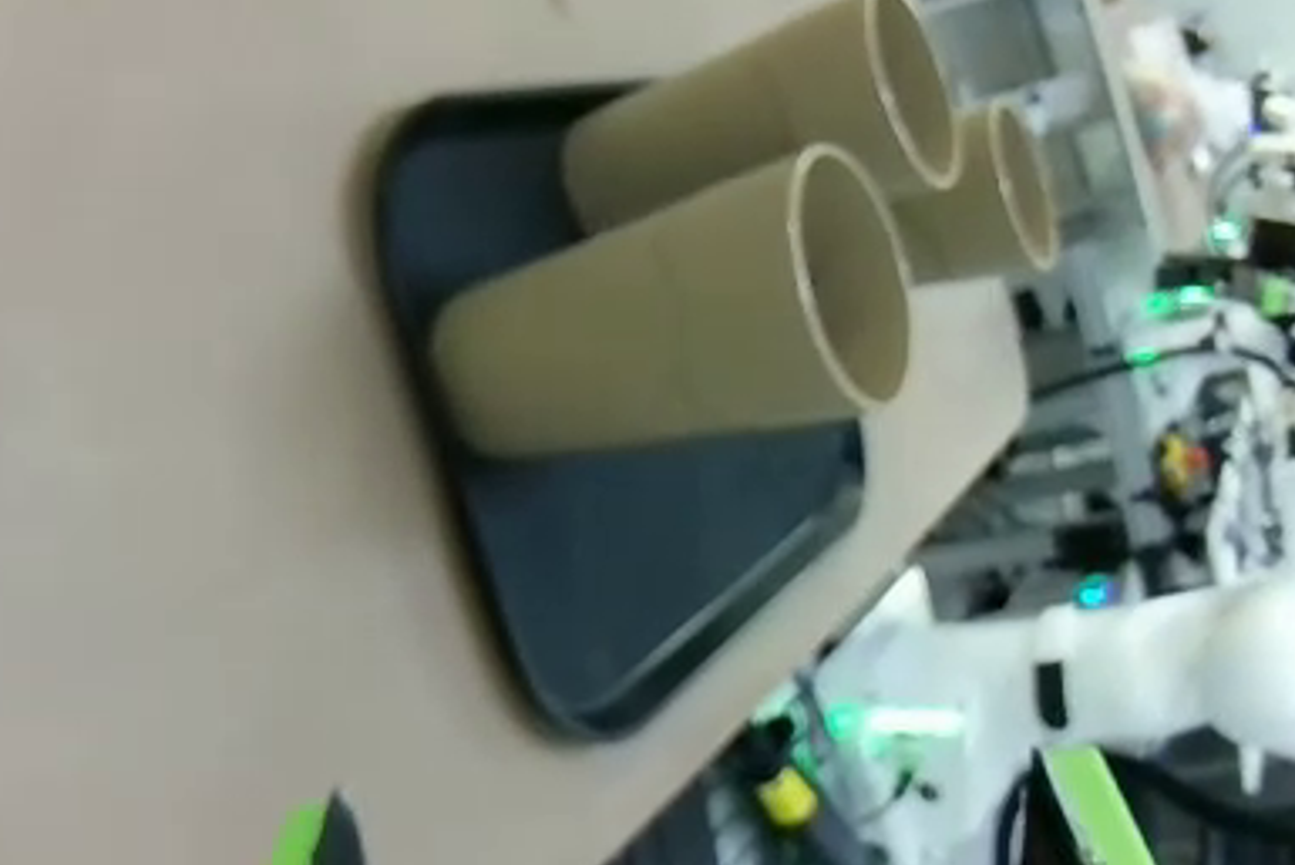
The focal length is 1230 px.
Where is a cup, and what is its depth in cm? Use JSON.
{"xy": [741, 307], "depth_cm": 35.8}
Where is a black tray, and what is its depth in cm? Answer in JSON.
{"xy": [620, 567], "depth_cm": 51.6}
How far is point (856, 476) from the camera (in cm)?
70.3
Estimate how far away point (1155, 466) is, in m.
2.187
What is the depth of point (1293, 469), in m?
2.343
